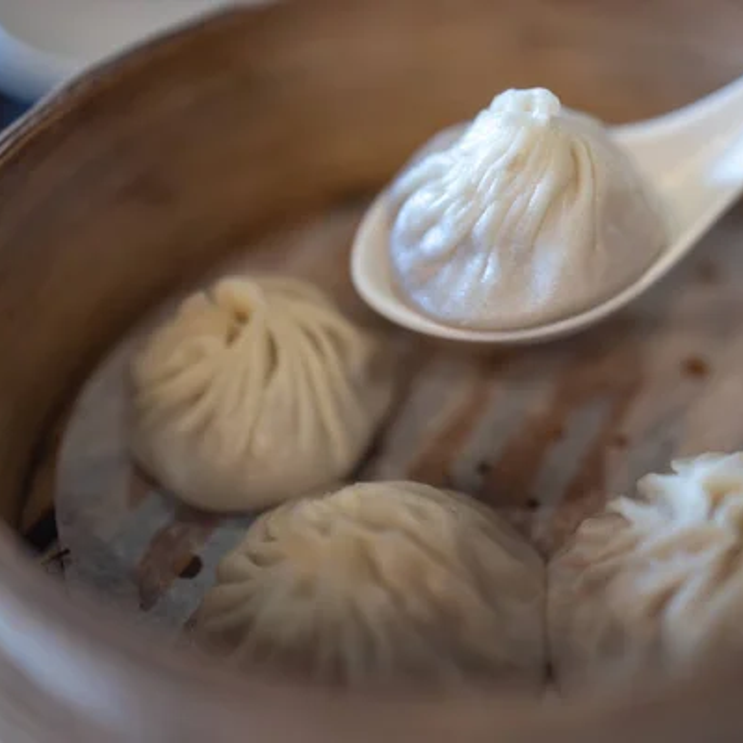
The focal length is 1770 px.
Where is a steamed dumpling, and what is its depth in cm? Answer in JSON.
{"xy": [381, 591], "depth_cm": 27.2}
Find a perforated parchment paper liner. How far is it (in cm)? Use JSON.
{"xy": [591, 415], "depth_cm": 32.5}
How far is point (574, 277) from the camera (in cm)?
31.7
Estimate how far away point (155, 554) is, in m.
0.302
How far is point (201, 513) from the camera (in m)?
0.310
